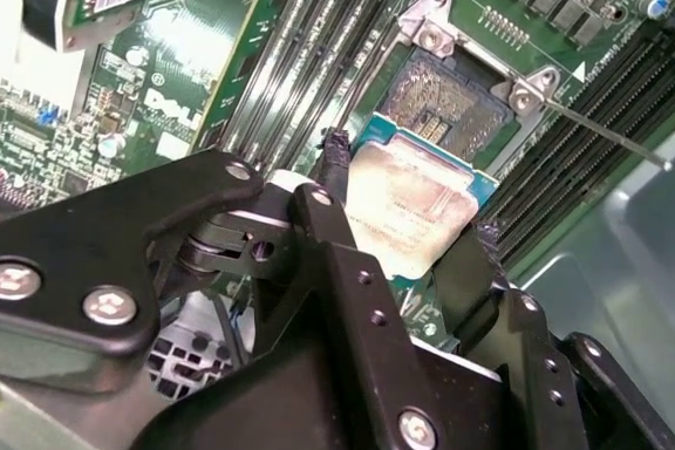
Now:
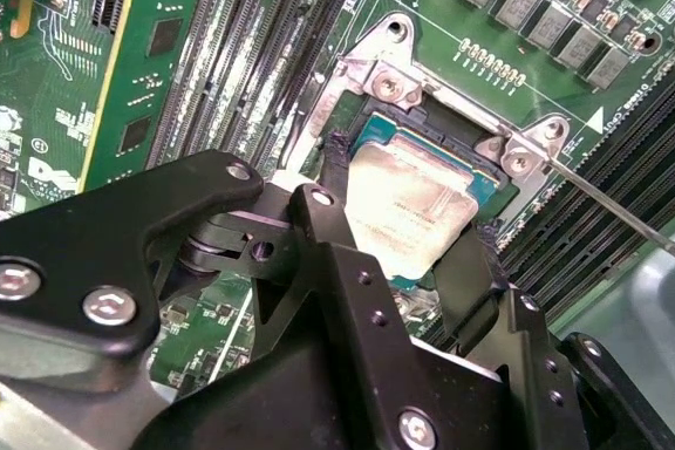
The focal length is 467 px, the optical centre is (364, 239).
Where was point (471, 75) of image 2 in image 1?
[490, 34]
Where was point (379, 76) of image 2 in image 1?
[424, 31]
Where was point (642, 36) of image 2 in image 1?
[613, 9]
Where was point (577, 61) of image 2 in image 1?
[566, 24]
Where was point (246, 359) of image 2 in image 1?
hidden
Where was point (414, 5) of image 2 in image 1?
out of view
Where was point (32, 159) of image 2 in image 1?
[149, 90]
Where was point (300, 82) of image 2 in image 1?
[365, 34]
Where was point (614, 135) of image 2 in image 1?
[593, 84]
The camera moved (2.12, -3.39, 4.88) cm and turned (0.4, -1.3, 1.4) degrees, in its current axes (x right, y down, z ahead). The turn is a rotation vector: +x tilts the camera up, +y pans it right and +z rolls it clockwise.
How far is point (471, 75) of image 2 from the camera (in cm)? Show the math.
In image 1: (490, 34)
Lens distortion: small
Without the rotation = (490, 34) rotated by (-0.4, 1.3, -1.4) degrees = (496, 33)
Shift in y = 33 - 75 = -42 px
Pixels from centre = 33 - 239 = -206 px
Depth = (focal length * move down - pixels from centre * move ahead) / shift = (467 * (-3.39) - (-206) * 4.88) / (-42) = (-1583.13 - (-1005.28)) / (-42) = -577.85 / (-42) = 13.8 cm
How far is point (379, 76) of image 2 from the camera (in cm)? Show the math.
In image 1: (424, 31)
Lens distortion: small
Without the rotation = (424, 31) rotated by (-0.4, 1.3, -1.4) degrees = (430, 33)
Shift in x = 430 - 379 = 51 px
Pixels from centre = 430 - 364 = 66 px
Depth = (focal length * move right - pixels from centre * move ahead) / shift = (467 * 2.12 - 66 * 4.88) / 51 = (990.04 - 322.08) / 51 = 667.96 / 51 = 13.1 cm
